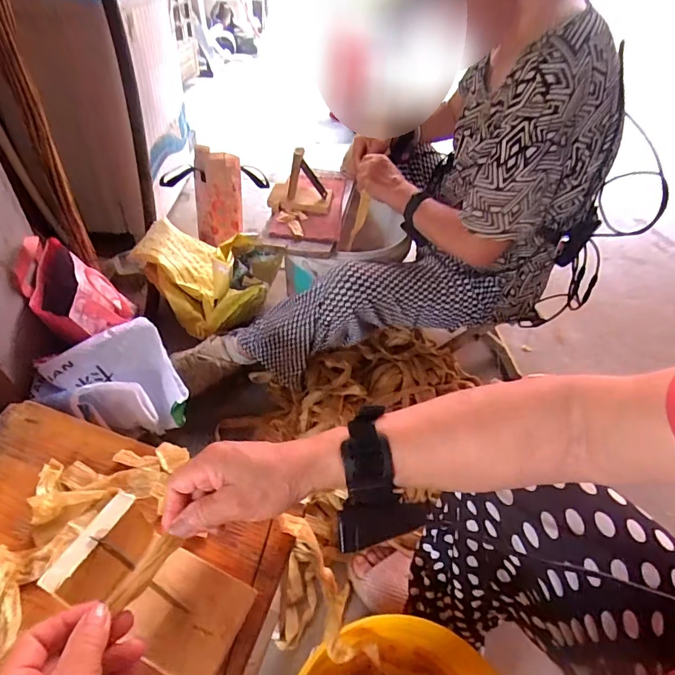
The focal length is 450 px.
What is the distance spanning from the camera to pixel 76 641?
26.9cm

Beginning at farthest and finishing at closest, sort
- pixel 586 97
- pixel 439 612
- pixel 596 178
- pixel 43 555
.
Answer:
pixel 596 178 → pixel 586 97 → pixel 439 612 → pixel 43 555

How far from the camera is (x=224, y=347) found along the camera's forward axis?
0.989 meters

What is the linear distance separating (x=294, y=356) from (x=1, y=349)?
0.536 metres

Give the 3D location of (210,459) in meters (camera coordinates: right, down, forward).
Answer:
(-0.097, 0.092, 0.343)

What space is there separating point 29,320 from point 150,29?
110.0 cm

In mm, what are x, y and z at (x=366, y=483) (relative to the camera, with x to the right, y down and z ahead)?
(22, 113, 354)

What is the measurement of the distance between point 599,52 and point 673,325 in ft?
3.391

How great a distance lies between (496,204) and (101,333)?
0.794m

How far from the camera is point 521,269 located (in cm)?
93.2

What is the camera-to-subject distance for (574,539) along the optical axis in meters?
0.407

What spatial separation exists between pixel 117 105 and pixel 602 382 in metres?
1.214

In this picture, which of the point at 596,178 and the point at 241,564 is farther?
the point at 596,178

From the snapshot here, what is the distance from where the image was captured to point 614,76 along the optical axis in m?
0.702

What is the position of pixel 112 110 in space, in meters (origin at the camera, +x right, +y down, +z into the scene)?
(-0.563, -0.566, 1.104)

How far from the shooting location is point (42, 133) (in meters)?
0.970

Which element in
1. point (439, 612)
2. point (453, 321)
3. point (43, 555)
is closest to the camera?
point (43, 555)

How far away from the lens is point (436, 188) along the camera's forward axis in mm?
988

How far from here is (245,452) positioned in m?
0.349

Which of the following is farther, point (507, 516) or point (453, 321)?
point (453, 321)

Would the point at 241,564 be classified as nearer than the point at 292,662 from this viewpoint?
Yes

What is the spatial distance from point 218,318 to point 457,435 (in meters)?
0.835

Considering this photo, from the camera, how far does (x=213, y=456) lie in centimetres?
34.4
